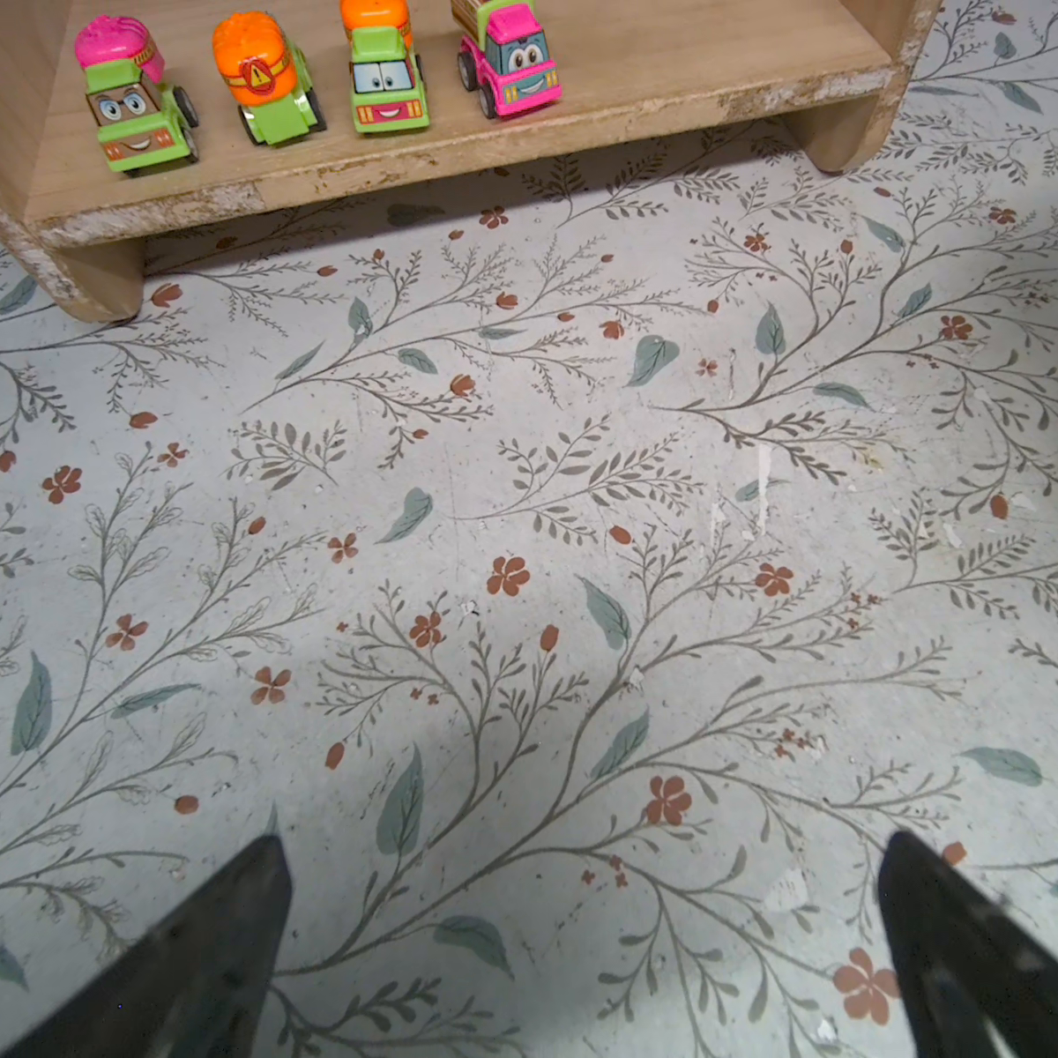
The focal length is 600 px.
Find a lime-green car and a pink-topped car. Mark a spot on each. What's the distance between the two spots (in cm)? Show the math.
Lime-green car: pixel (391, 100), depth: about 23.5 cm
Pink-topped car: pixel (508, 71), depth: about 23.8 cm
Offset across the image: about 4.8 cm
Depth offset = 23.8 - 23.5 = 0.3 cm
Straight-line distance = sqrt(offset across the image^2 + depth offset^2) = sqrt(4.8^2 + 0.3^2) = 4.8 cm
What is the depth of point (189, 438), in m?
0.265
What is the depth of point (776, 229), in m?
0.321
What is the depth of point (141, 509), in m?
0.249
